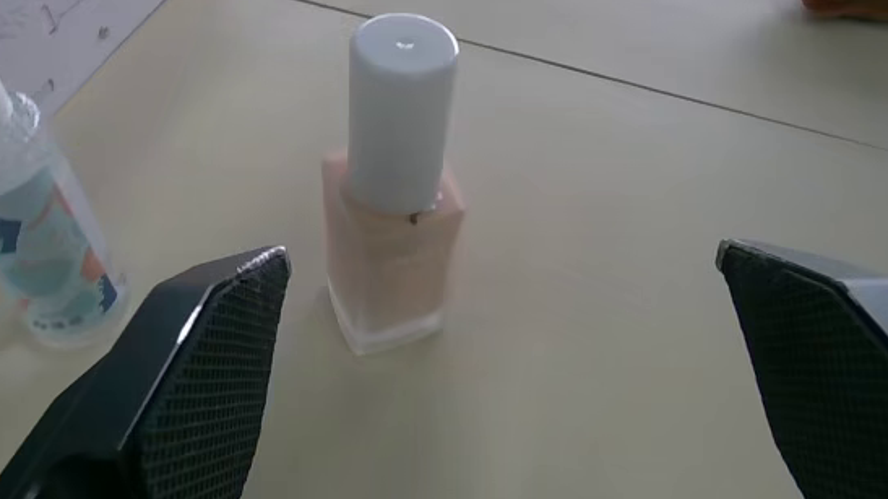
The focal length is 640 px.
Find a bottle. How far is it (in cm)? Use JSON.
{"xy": [395, 208], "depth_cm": 16.6}
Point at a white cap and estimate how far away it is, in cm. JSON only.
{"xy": [401, 54], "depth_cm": 14.1}
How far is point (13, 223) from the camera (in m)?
0.157
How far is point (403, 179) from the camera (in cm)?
16.0
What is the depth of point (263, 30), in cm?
32.1
